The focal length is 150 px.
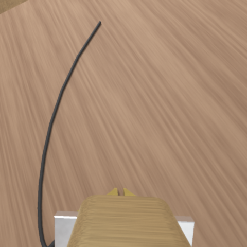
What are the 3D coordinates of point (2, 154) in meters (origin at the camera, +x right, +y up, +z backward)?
(-0.152, -0.039, -0.180)

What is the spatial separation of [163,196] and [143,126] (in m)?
0.074

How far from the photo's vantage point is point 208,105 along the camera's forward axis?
17.8 centimetres

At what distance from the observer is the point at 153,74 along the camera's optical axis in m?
0.198

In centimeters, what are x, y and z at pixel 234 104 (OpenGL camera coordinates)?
(12.2, 2.1, -17.6)

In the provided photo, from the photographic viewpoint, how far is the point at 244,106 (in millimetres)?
175

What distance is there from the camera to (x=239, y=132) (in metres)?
0.166

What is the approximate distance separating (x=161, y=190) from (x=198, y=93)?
116 millimetres

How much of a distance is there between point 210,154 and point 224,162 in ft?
0.045

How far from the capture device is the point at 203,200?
14.9cm

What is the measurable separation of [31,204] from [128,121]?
0.141 metres

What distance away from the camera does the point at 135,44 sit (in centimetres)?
21.6

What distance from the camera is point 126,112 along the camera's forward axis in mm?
184

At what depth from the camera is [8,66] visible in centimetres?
22.7

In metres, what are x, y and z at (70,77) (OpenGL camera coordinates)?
(-0.075, 0.066, -0.209)

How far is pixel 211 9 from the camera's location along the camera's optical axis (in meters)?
0.224

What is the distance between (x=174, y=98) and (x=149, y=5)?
164 mm
